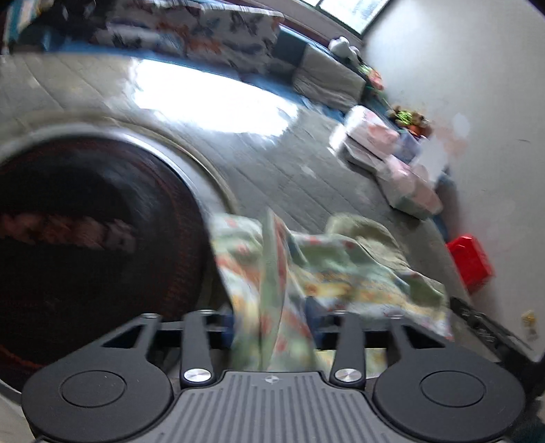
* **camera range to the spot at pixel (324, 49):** 171.3 centimetres.
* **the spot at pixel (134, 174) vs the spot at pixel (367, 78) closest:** The spot at pixel (134, 174).
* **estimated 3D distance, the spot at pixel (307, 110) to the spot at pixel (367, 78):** 197.0 centimetres.
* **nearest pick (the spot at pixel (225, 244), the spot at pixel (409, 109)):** The spot at pixel (225, 244).
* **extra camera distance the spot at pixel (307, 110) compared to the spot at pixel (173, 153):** 25.8 centimetres.
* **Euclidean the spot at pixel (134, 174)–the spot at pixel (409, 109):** 228.9 centimetres.
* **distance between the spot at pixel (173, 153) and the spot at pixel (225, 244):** 12.0 centimetres.
